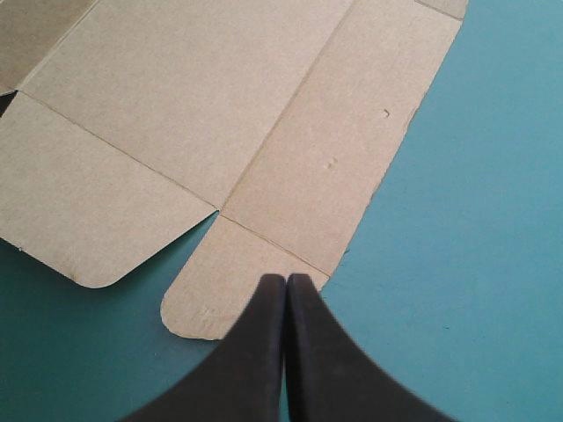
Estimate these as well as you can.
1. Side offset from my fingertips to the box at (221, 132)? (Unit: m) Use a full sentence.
The side offset from the fingertips to the box at (221, 132) works out to 0.05 m to the left.
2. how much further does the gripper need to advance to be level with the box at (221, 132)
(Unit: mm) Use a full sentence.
The forward offset of the box at (221, 132) from the gripper's fingertips along the tool axis is 236 mm.
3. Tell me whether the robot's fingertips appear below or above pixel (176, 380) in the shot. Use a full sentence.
The robot's fingertips appear above pixel (176, 380) in the shot.
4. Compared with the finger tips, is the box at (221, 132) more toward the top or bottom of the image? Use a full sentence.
The box at (221, 132) is closer to the top edge than the finger tips.
